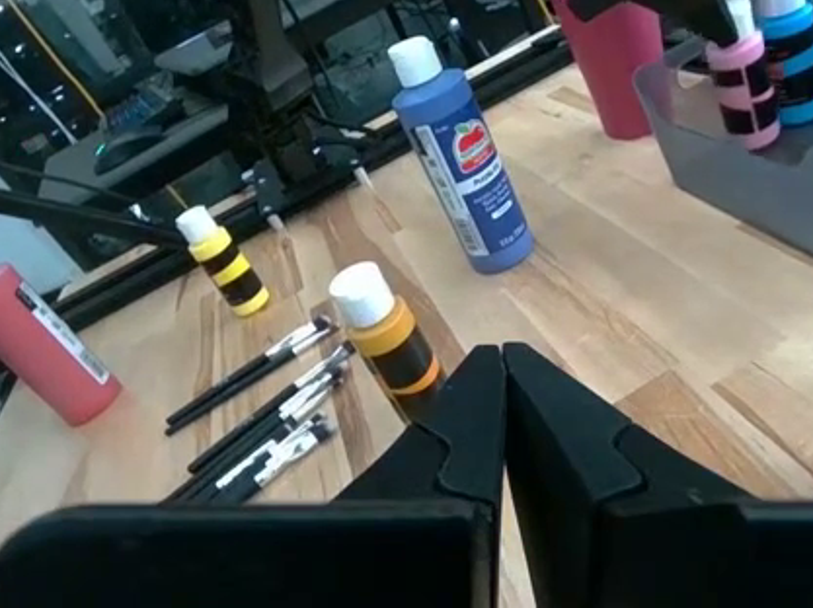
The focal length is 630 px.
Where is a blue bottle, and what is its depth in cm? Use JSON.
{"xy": [433, 102], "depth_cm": 38.4}
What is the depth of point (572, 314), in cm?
38.1
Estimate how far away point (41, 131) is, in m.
3.387
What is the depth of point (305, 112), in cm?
69.8
